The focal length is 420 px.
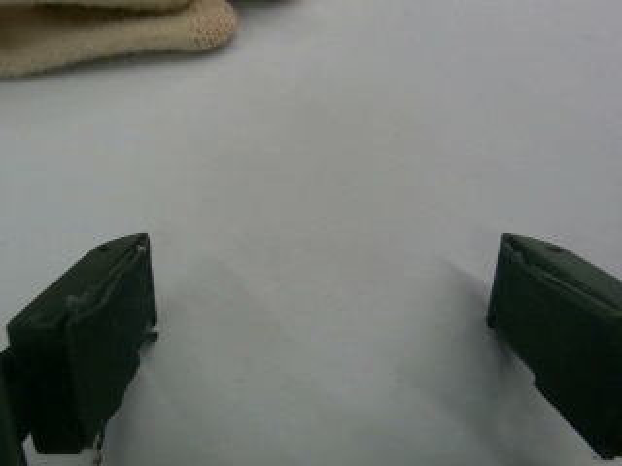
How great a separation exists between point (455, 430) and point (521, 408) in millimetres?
16

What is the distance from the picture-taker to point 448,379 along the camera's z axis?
0.101 meters

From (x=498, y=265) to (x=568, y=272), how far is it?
0.017 meters

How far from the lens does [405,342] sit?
104mm

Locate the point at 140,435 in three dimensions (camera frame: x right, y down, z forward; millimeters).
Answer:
(-38, 45, 91)

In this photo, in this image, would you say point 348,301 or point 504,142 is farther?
point 504,142

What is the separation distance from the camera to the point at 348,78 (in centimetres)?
14.6

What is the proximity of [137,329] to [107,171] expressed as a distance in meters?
0.065

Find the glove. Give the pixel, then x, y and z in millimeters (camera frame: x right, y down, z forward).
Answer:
(51, 37), at (-88, -66, 137)

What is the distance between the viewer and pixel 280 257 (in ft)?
0.370

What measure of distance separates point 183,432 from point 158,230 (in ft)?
0.171

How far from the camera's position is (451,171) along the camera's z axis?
12.9 cm

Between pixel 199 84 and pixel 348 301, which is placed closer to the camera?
pixel 348 301

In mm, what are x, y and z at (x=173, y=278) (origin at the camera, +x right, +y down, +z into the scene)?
(-36, 12, 108)

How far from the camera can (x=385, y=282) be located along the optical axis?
11.1cm

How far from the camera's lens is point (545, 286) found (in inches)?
3.03

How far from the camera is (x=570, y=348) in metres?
0.071
